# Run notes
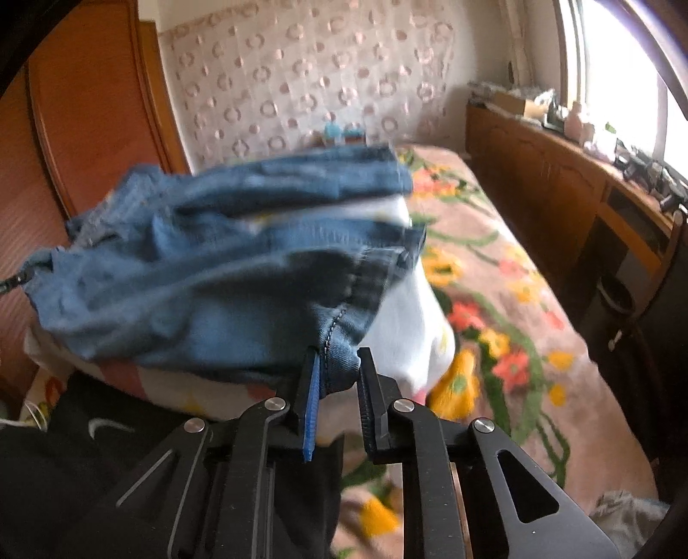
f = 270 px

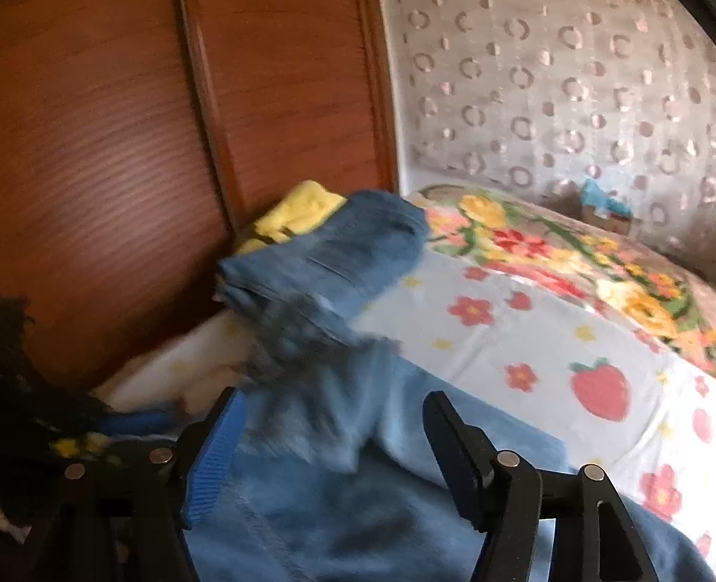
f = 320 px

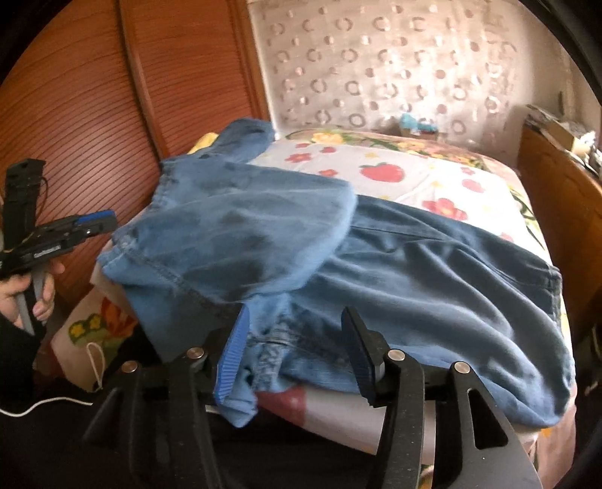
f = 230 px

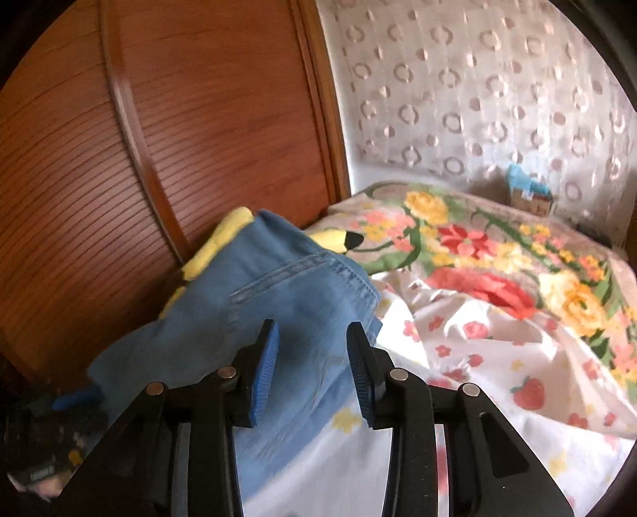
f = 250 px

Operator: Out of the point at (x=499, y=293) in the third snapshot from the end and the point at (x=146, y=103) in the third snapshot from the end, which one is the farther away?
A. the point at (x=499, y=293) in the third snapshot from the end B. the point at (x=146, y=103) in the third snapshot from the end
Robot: B
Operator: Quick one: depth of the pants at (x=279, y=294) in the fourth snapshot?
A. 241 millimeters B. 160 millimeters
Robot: B
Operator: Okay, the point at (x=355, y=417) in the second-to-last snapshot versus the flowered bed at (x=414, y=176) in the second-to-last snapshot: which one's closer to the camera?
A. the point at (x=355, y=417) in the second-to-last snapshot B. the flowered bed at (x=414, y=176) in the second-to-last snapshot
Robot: A
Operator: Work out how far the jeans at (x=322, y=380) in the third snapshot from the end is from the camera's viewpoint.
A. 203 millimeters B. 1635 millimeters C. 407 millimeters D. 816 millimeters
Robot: A
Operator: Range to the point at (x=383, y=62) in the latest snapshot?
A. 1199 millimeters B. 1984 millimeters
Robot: A
